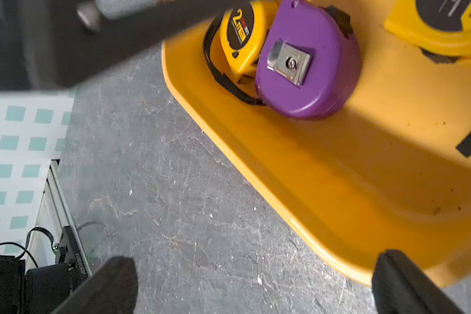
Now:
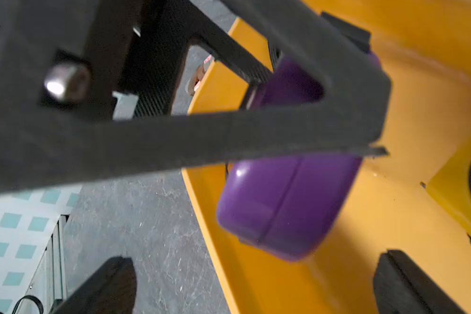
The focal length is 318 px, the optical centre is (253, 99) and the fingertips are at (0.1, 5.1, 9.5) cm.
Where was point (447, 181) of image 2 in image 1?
[399, 12]
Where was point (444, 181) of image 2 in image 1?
[397, 12]
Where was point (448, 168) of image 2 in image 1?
[400, 1]
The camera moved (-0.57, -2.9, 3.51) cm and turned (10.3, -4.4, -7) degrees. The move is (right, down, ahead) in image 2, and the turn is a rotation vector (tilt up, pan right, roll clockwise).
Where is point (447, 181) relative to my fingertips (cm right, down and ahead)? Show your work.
In image 1: (399, 12)
Lens distortion: small, but non-square pixels can throw off triangulation
Depth ≈ 13.9 cm
Right of the camera ≈ 8.5 cm
Down from the camera ≈ 3.4 cm
From the fingertips = (right, down, depth) - fingertips = (8.5, 3.4, 13.9) - (0.1, 5.1, 9.5) = (8.4, -1.7, 4.4) cm
Between the fingers? no
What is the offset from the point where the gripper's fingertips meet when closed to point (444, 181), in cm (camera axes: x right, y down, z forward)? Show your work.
In image 1: (397, 12)
Lens distortion: small, but non-square pixels can throw off triangulation
Depth ≈ 14.0 cm
Right of the camera ≈ 8.4 cm
Down from the camera ≈ 3.4 cm
From the fingertips = (right, down, depth) - fingertips = (8.4, 3.4, 14.0) - (0.1, 5.1, 9.5) = (8.3, -1.7, 4.5) cm
Between the fingers? no
